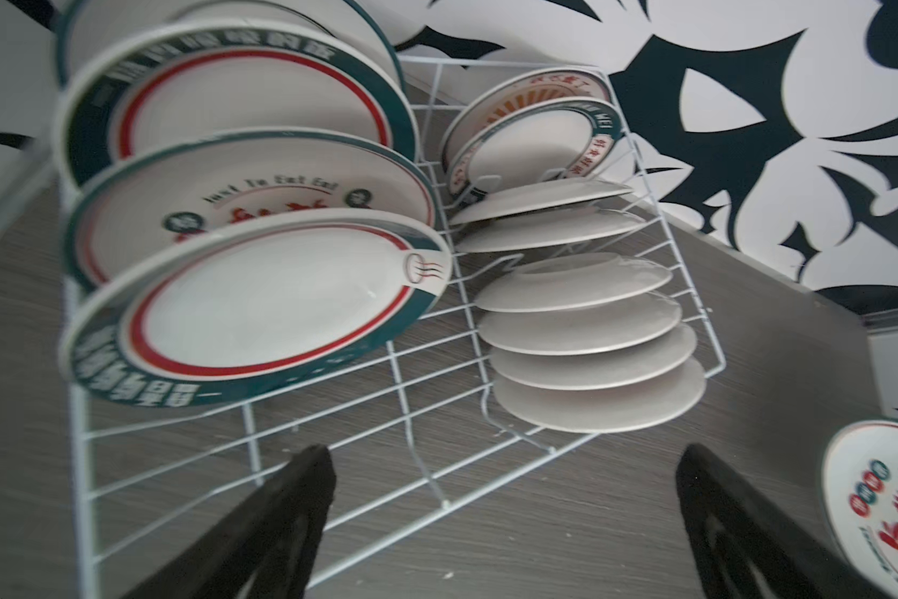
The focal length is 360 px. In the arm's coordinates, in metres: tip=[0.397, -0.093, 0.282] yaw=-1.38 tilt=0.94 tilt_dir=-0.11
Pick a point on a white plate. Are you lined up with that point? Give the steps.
White plate: pixel (639, 405)
Spot straight below the gripper: (384, 443)
Error right in the image ≈ 0.143 m
Error up in the image ≈ 0.023 m
Image right, in the arm's axes = (cos(yaw), sin(yaw)) = (cos(-1.38), sin(-1.38)) = (0.190, -0.982)
Image up, in the arm's axes = (-sin(yaw), cos(yaw)) = (0.982, 0.190)
Move = error right × image right + error up × image up = 0.143 × (0.190, -0.982) + 0.023 × (0.982, 0.190) = (0.050, -0.136) m
New position = tip + move = (0.397, -0.093) + (0.050, -0.136) = (0.447, -0.229) m
Distance to move = √(0.050² + (-0.136)²) = 0.145 m
Lined up (within 0.02 m)? 0.145 ≥ 0.02, so no
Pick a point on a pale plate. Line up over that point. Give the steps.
Pale plate: pixel (260, 305)
Spot straight below the gripper: (384, 443)
Error right in the image ≈ -0.097 m
Error up in the image ≈ 0.078 m
Image right, in the arm's axes = (cos(yaw), sin(yaw)) = (cos(-1.38), sin(-1.38)) = (0.190, -0.982)
Image up, in the arm's axes = (-sin(yaw), cos(yaw)) = (0.982, 0.190)
Move = error right × image right + error up × image up = -0.097 × (0.190, -0.982) + 0.078 × (0.982, 0.190) = (0.058, 0.110) m
New position = tip + move = (0.397, -0.093) + (0.058, 0.110) = (0.455, 0.017) m
Distance to move = √(0.058² + 0.110²) = 0.124 m
Lined up before the move (within 0.02 m)? 0.124 ≥ 0.02, so no
